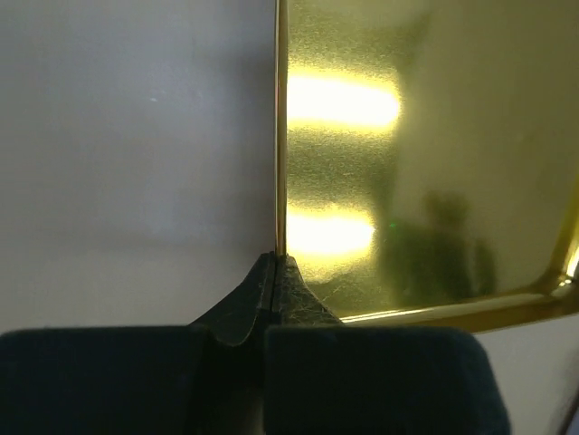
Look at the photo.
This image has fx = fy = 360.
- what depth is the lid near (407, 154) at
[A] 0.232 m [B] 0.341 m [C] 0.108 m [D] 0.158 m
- [D]
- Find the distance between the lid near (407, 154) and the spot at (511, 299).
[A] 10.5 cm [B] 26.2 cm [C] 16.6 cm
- [A]
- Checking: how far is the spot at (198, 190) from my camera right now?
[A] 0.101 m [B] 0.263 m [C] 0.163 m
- [C]
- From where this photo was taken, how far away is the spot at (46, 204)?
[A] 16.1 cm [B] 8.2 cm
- [A]
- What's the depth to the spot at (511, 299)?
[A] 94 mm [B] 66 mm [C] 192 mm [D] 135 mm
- [C]
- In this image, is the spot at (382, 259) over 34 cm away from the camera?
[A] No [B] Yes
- [A]
